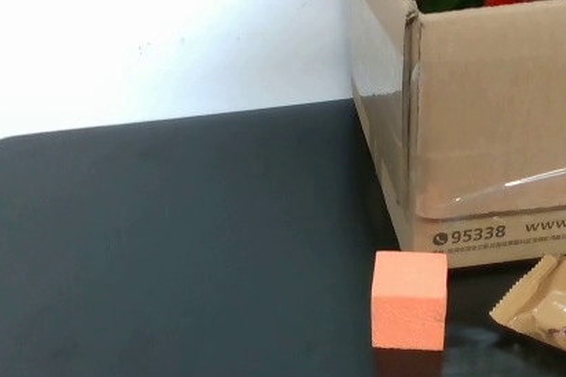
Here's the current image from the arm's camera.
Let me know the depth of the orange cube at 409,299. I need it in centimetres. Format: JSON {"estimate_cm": 39.0}
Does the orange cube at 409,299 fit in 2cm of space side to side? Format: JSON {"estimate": false}
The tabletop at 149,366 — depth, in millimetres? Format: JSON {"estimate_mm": 412}
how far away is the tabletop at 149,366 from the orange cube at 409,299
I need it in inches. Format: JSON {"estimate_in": 5.2}
